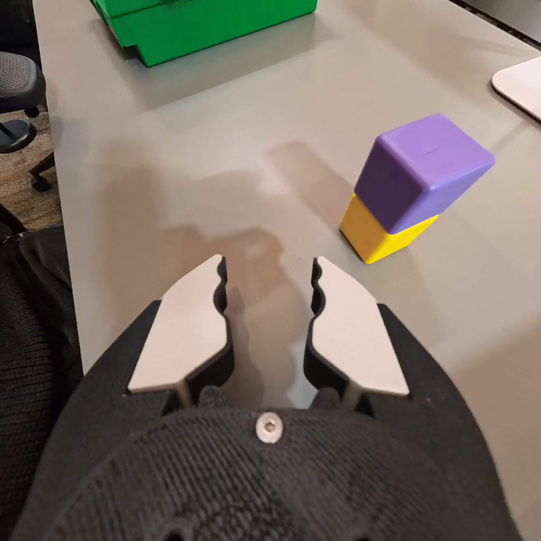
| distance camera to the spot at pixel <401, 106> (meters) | 0.25 |
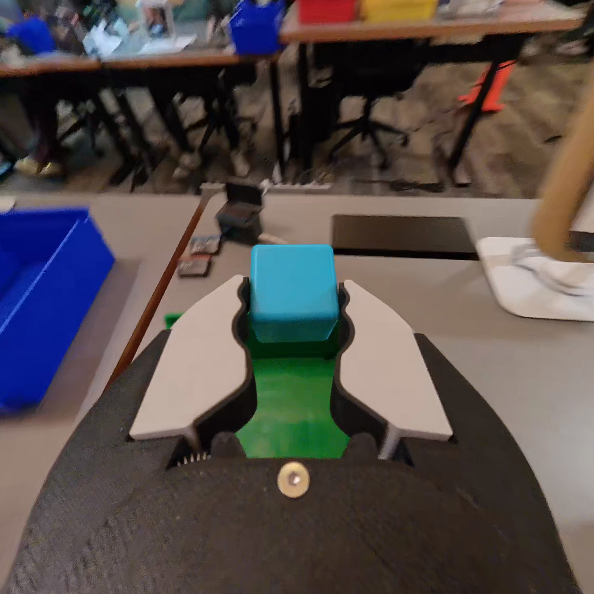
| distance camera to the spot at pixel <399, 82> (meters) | 1.59 |
